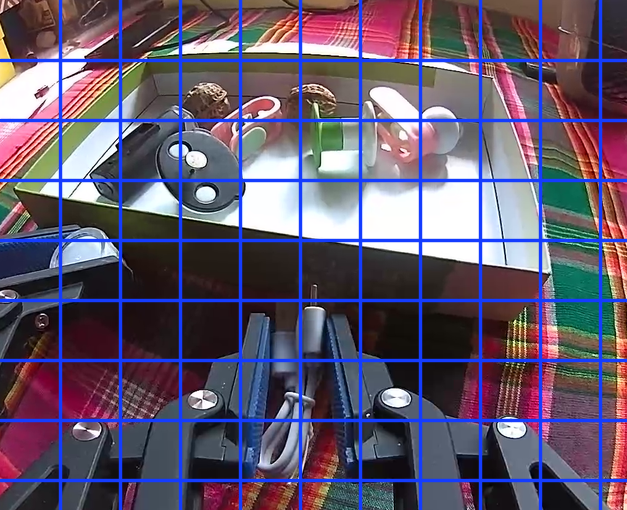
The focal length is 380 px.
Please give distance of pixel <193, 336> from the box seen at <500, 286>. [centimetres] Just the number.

11.7

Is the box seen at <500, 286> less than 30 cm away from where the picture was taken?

yes

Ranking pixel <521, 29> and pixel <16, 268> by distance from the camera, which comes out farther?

pixel <521, 29>

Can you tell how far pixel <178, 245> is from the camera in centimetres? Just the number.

14.5

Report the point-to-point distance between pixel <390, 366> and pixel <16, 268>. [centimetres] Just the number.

14.6

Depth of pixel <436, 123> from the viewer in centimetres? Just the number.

18.8

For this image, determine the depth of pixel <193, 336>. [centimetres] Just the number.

14.3

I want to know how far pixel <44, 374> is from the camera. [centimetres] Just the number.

12.9

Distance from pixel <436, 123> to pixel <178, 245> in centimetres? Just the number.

14.4

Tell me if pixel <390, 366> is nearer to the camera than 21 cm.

yes

